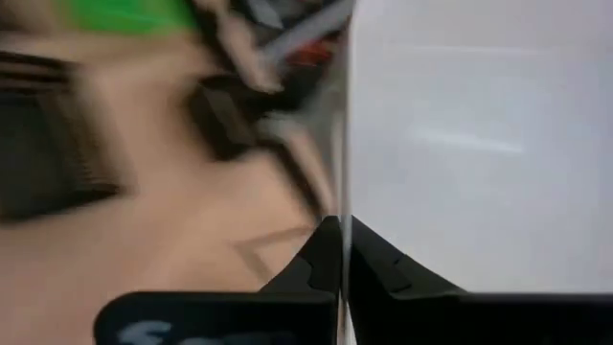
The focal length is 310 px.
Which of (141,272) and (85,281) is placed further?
(141,272)

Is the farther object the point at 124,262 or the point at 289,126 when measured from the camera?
the point at 289,126

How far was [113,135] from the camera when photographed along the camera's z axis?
0.398 metres

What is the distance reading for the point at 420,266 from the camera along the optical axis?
68 mm

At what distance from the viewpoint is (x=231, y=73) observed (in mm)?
654

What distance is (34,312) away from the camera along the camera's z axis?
0.281 meters

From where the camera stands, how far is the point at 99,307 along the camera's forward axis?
325 mm

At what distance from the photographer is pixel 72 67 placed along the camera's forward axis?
0.380m

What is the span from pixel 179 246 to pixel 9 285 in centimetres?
17.9

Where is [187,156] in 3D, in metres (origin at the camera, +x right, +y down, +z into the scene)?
(-0.195, -0.029, 0.494)

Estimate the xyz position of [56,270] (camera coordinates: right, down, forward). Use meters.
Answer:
(-0.251, 0.095, 0.304)

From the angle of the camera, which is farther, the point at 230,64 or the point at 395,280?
the point at 230,64

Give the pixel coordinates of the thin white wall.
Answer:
(479,144)

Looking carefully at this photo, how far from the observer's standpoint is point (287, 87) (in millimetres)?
602

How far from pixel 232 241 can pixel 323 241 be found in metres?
0.466

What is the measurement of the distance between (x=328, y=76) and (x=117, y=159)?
40.3 cm

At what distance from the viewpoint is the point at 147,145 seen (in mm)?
438

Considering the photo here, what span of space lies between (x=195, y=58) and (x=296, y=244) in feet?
1.411
